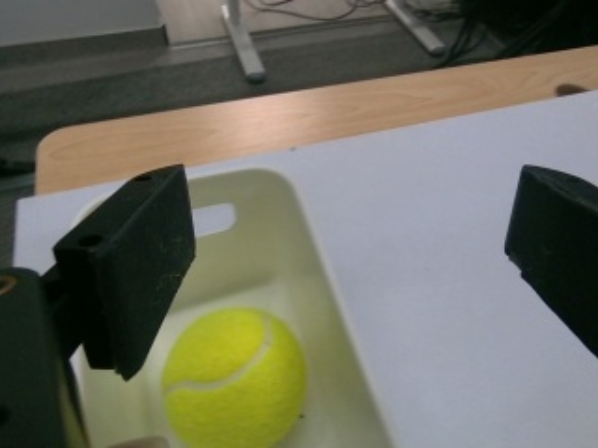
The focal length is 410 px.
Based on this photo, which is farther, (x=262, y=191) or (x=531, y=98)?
(x=531, y=98)

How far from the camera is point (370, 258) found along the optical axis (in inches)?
10.67

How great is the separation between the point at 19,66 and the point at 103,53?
0.281m

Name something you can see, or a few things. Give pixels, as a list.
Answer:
- white bin (341,374)

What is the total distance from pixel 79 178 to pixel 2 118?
1.298 meters

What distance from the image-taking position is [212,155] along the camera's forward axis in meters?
0.356

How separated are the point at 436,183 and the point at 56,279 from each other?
0.951 feet

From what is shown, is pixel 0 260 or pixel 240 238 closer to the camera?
pixel 240 238

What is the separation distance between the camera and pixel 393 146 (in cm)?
33.9

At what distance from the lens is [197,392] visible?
0.172 metres

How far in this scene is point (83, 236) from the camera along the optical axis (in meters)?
0.073

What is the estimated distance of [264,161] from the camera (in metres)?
0.319

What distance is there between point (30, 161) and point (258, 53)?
3.016 feet

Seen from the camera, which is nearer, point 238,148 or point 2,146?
point 238,148

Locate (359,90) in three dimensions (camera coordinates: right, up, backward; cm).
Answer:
(6.4, 14.1, -42.3)

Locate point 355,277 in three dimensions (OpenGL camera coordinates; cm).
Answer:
(3.7, -3.4, -26.1)

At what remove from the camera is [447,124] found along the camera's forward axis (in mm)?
362

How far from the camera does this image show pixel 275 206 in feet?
0.670
